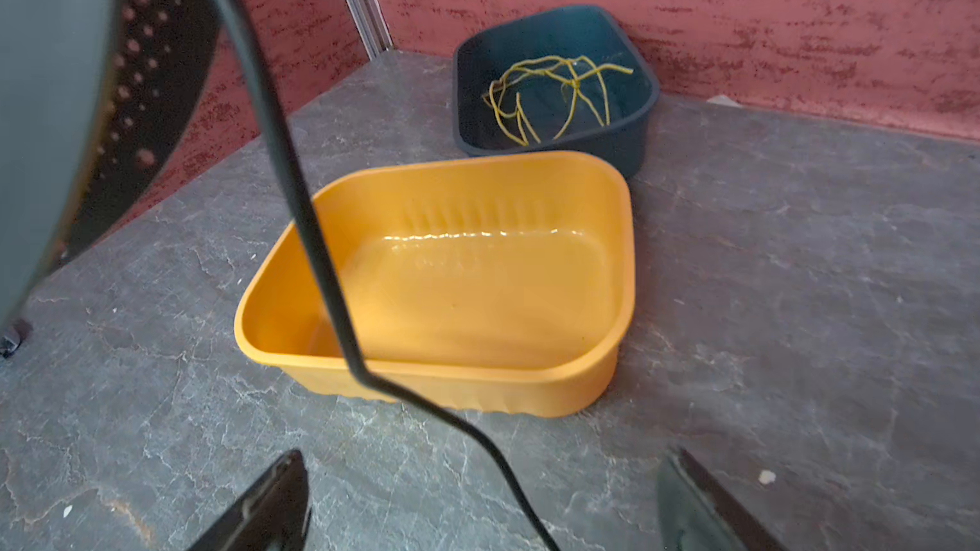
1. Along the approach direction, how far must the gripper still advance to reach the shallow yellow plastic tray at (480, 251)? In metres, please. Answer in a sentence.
Along the gripper's pointing direction, the shallow yellow plastic tray lies ahead of the fingertips by 0.241 m.
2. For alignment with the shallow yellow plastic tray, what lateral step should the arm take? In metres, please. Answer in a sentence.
I need to move sideways to line up with the shallow yellow plastic tray, and the move is 0.008 m to the right.
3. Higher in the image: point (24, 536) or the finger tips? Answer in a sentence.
The finger tips are higher in the image.
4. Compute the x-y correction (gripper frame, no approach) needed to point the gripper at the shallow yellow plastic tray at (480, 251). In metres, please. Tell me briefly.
Go 0.008 m to the right and 0.084 m down.
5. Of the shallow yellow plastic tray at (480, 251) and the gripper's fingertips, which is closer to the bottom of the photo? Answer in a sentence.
The gripper's fingertips are closer to the bottom edge than the shallow yellow plastic tray at (480, 251).
